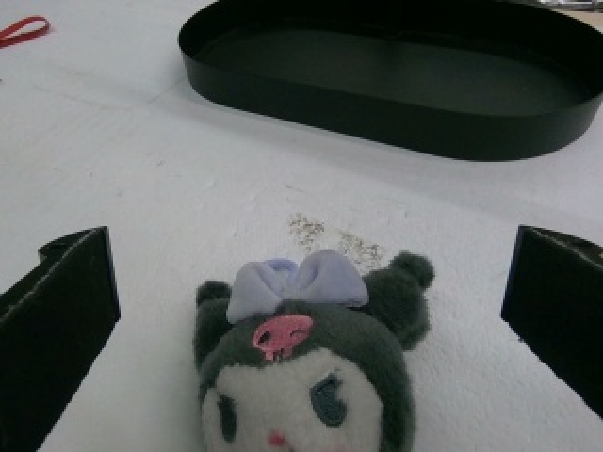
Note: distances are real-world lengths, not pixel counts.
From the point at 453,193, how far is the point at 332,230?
0.226 feet

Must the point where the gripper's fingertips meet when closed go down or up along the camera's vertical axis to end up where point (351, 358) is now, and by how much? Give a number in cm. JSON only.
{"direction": "down", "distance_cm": 2.8}

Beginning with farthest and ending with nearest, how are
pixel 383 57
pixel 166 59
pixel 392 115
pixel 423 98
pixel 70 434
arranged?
pixel 166 59 → pixel 383 57 → pixel 423 98 → pixel 392 115 → pixel 70 434

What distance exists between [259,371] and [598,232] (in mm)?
180

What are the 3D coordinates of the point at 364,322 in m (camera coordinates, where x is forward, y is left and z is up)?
(0.121, -0.018, -0.028)

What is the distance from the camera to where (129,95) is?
0.313 metres

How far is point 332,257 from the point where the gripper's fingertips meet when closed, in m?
0.033

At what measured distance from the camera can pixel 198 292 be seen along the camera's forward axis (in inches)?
6.61

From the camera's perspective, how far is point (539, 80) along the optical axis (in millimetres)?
293

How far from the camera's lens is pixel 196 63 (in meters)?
0.280

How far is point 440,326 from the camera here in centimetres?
17.3

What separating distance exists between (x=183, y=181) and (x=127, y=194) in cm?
3.4

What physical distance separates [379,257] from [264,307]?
84 mm

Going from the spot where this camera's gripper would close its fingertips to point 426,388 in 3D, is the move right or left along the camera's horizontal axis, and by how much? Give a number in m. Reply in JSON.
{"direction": "right", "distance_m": 0.047}

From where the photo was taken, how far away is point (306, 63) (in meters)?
0.328

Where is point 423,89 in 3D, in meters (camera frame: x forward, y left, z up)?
(0.293, -0.084, 0.095)

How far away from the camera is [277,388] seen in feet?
0.343

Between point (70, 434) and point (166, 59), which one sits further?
point (166, 59)

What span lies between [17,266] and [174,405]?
0.393ft

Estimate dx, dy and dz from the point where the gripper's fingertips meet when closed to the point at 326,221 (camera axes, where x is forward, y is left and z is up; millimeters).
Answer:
(101, -14, 9)

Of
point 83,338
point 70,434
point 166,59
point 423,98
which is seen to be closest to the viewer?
point 83,338

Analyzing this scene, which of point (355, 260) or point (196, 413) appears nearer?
point (196, 413)

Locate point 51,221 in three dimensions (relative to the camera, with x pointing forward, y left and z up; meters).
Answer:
(0.221, 0.142, 0.003)

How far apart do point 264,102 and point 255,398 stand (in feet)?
0.695

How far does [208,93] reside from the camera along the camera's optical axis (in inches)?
11.56

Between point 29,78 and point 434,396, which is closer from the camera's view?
point 434,396

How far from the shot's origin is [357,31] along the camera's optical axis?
357mm
